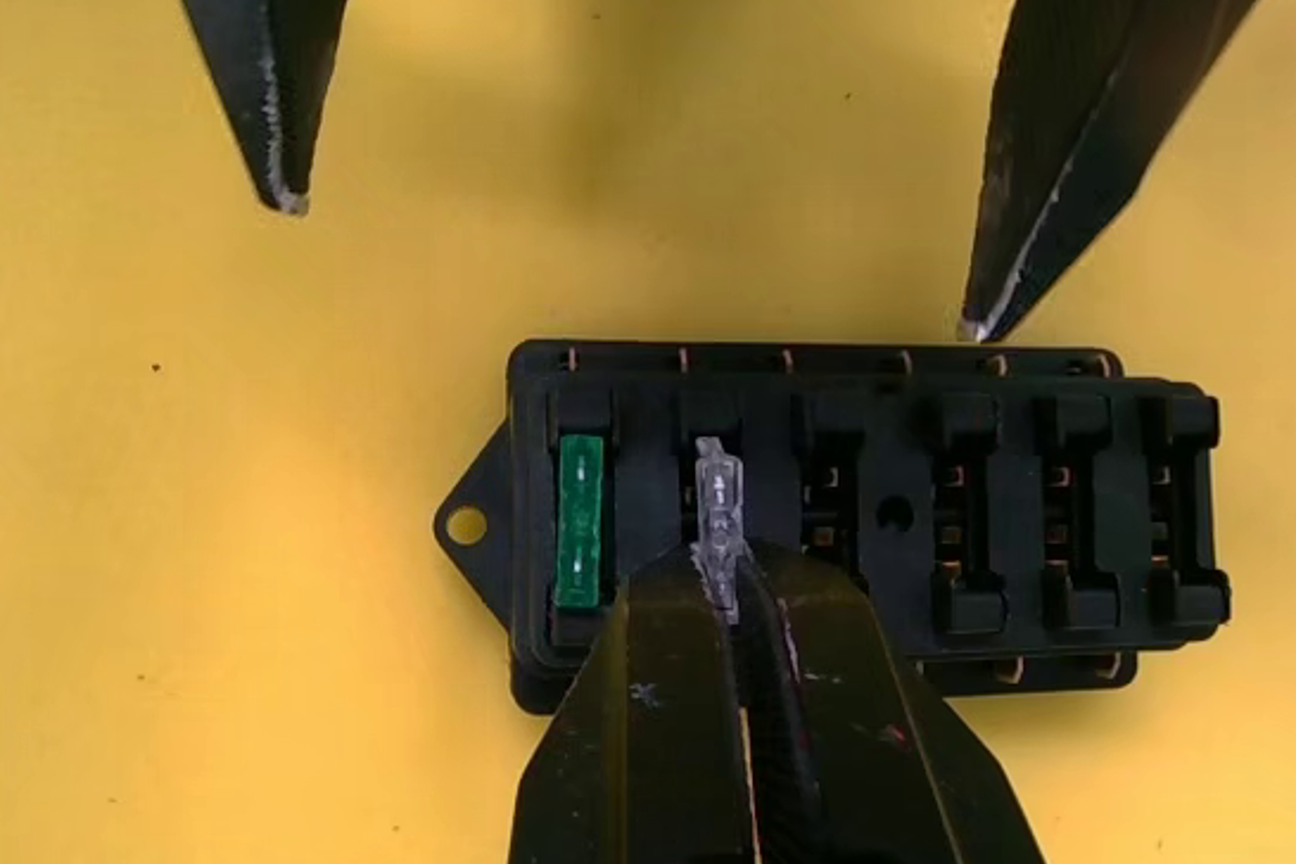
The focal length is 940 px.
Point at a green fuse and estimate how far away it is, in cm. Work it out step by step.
Pixel: (585, 523)
Opposite edges: (577, 611), (581, 435)
Apparent size = √((581 - 577)² + (611 - 435)²) = 176 px
Real size ≈ 2.0 cm
Depth = focal length × real size / apparent size = 940 × 2.0 / 176 = 10.7 cm
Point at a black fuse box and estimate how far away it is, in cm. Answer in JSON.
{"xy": [998, 518], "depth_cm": 11.7}
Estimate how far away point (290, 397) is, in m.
0.13
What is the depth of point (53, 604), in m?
0.12
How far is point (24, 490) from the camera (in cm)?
12.3
